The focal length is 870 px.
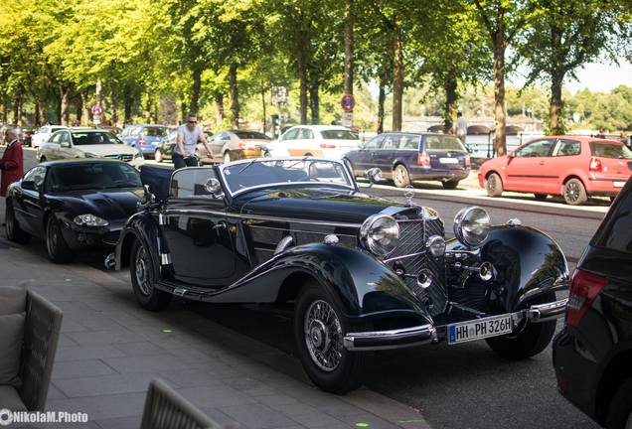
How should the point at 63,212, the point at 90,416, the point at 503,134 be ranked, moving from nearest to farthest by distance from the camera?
the point at 90,416 < the point at 63,212 < the point at 503,134

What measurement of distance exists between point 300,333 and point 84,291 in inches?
164

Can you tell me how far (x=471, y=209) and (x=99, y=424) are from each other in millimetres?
3558

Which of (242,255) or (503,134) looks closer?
(242,255)

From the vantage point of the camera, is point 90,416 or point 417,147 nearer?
point 90,416

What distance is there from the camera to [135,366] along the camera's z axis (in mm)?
6426

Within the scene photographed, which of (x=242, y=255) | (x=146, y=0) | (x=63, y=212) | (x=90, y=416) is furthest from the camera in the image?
(x=146, y=0)

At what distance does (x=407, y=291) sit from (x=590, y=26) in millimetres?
27893

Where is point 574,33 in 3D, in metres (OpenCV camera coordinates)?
(9.66, -6.76, 32.59)

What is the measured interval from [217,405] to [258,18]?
4002cm

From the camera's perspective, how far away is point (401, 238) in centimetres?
662

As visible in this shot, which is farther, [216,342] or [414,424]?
[216,342]

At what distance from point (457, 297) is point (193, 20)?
40.4 m

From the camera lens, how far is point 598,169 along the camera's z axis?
816 inches

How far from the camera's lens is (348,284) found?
584 centimetres

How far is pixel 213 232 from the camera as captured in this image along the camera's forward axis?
795 centimetres

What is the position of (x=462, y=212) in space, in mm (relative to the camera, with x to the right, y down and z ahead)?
(1211, -21, 7219)

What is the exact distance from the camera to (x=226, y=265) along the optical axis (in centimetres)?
775

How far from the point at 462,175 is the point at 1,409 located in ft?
76.0

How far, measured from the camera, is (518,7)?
3017 centimetres

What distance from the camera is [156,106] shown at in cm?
7356

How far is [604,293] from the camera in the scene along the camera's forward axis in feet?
13.6

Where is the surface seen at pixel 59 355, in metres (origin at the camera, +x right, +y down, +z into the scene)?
(-1.97, 1.08, 6.70)
